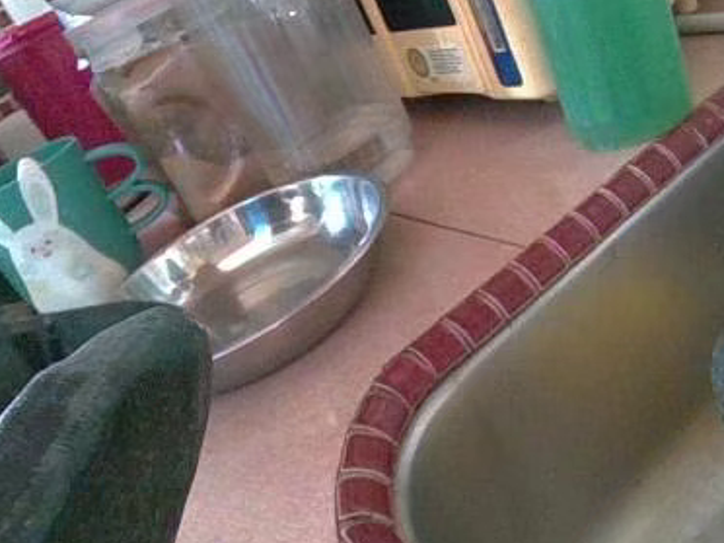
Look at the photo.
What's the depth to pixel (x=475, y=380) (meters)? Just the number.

0.302

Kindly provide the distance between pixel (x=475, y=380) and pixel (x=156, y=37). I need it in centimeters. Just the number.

29.0

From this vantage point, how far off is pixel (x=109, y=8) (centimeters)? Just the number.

46.4

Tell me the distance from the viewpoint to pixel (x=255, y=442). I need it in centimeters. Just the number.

29.7

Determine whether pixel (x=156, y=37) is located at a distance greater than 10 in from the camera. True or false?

True.

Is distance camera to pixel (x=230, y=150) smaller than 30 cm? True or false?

False.

